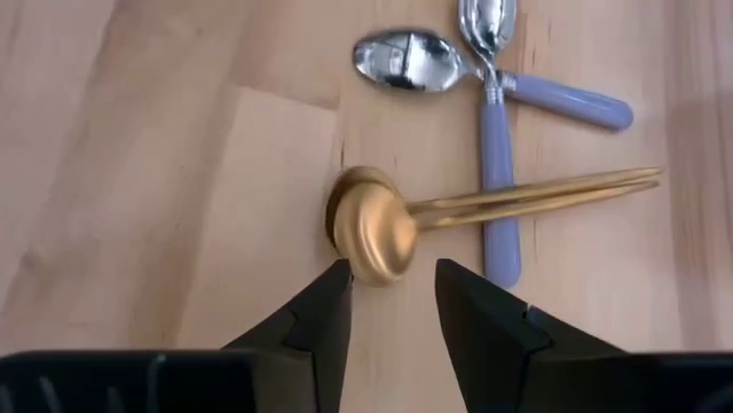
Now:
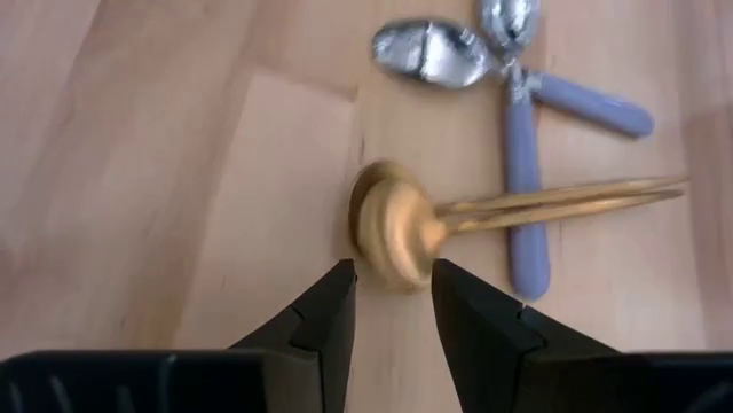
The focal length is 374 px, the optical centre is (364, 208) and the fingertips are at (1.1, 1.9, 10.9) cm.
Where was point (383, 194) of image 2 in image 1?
[357, 197]
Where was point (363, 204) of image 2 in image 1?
[338, 206]
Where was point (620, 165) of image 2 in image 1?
[598, 158]
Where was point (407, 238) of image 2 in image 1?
[380, 235]
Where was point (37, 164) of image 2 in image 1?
[57, 175]
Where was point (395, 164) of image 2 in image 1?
[371, 168]
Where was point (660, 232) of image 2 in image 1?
[636, 221]
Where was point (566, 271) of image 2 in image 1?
[539, 261]
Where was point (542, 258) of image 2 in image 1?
[515, 250]
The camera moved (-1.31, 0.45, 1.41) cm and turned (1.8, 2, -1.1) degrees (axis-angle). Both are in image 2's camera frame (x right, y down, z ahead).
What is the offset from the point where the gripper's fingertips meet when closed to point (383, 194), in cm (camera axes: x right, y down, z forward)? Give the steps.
In image 1: (357, 197)
Lens distortion: small
Without the rotation = (357, 197) rotated by (-1.8, -2, 1.1) degrees = (344, 208)
Disparity in x = 344 - 383 = -39 px
Pixels from centre = 344 - 364 = -20 px
Depth = (focal length * move right - pixels from centre * move ahead) / disparity = (374 * (-1.31) - (-20) * 1.41) / (-39) = (-489.94 - (-28.2)) / (-39) = -461.74 / (-39) = 11.8 cm
Right of the camera = (x - centre x) * depth / focal length = (383 - 364) * 11.8 / 374 = 0.6 cm
Down from the camera = (y - centre y) * depth / focal length = (194 - 208) * 11.8 / 374 = -0.4 cm
Offset = (right, down, depth) - fingertips = (0.6, -0.4, 11.8) - (1.1, 1.9, 10.9) = (-0.5, -2.3, 0.9) cm
Between the fingers? no
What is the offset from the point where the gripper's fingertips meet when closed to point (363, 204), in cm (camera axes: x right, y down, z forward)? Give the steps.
In image 1: (338, 206)
Lens distortion: small
Without the rotation = (338, 206) rotated by (-1.8, -2, 1.1) degrees = (325, 217)
Disparity in x = 325 - 363 = -38 px
Pixels from centre = 325 - 364 = -39 px
Depth = (focal length * move right - pixels from centre * move ahead) / disparity = (374 * (-1.31) - (-39) * 1.41) / (-38) = (-489.94 - (-54.99)) / (-38) = -434.95 / (-38) = 11.4 cm
Right of the camera = (x - centre x) * depth / focal length = (363 - 364) * 11.4 / 374 = 0.0 cm
Down from the camera = (y - centre y) * depth / focal length = (204 - 208) * 11.4 / 374 = -0.1 cm
Offset = (right, down, depth) - fingertips = (0.0, -0.1, 11.4) - (1.1, 1.9, 10.9) = (-1.1, -2.0, 0.5) cm
Between the fingers? maybe
